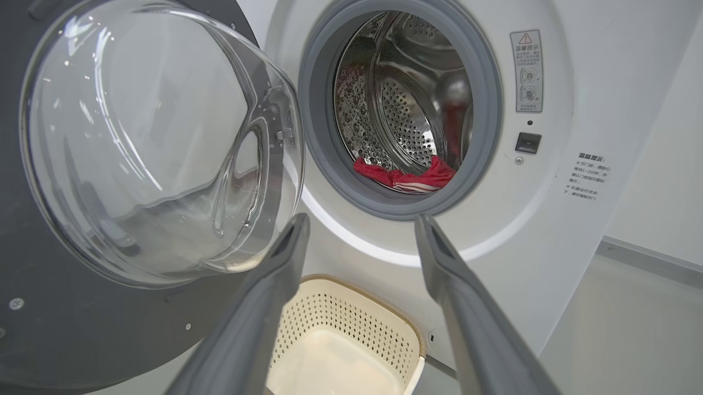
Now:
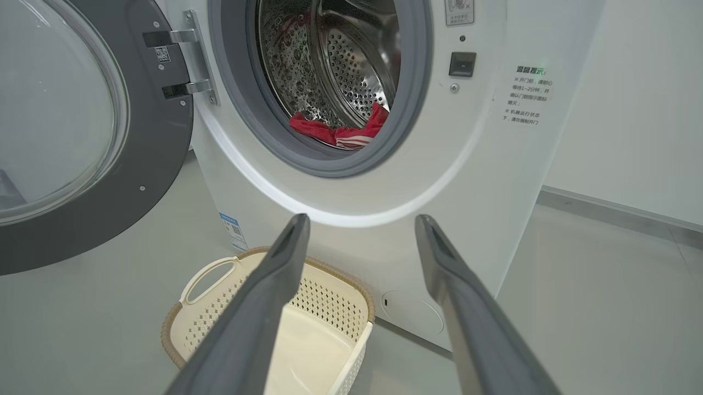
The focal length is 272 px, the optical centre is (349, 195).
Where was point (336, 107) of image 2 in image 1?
[386, 146]
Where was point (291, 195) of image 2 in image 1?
[353, 231]
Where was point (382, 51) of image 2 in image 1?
[434, 99]
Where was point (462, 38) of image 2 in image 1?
[530, 122]
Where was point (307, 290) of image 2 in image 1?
[355, 317]
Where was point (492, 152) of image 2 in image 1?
[552, 217]
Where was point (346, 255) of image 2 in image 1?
[398, 290]
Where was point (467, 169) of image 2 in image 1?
[527, 229]
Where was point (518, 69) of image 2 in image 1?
[580, 155]
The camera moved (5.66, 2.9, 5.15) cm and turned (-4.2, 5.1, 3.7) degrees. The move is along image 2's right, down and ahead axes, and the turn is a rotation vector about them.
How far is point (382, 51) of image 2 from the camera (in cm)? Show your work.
In image 1: (434, 99)
Lens distortion: small
With the camera's turn undone = (434, 99) rotated by (4.2, -5.1, -3.7) degrees = (403, 74)
Parallax in y = 74 − 51 = 23 px
Pixels from centre = 74 − 195 = -121 px
Depth = (focal length × move down − pixels from centre × move ahead) / parallax = (272 × 2.9 − (-121) × 5.15) / 23 = (788.8 − (-623.15)) / 23 = 1411.95 / 23 = 61.4 cm
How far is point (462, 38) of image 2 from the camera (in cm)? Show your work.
In image 1: (530, 122)
Lens distortion: small
With the camera's turn undone = (530, 122) rotated by (4.2, -5.1, -3.7) degrees = (495, 94)
Parallax in y = 94 − 38 = 56 px
Pixels from centre = 94 − 195 = -101 px
Depth = (focal length × move down − pixels from centre × move ahead) / parallax = (272 × 2.9 − (-101) × 5.15) / 56 = (788.8 − (-520.15)) / 56 = 1308.95 / 56 = 23.4 cm
